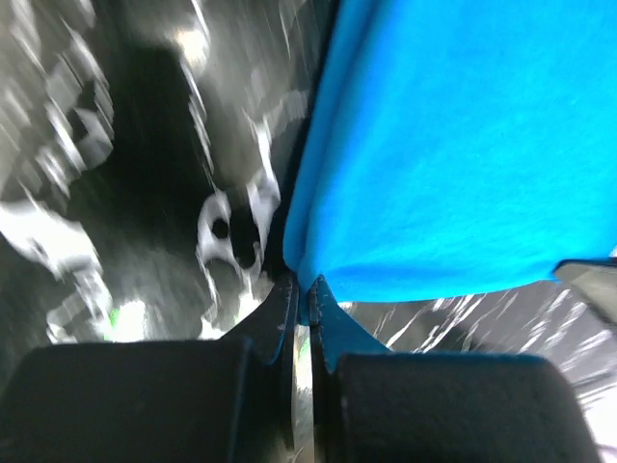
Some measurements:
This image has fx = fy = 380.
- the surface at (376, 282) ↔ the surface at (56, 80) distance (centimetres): 13.3
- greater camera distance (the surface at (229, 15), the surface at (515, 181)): surface at (515, 181)
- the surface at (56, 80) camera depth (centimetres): 8.5
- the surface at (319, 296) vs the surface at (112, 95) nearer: surface at (112, 95)
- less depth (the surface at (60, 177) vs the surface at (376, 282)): surface at (60, 177)
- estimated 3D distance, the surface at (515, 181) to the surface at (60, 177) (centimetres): 18.1
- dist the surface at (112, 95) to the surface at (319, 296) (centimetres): 7.8
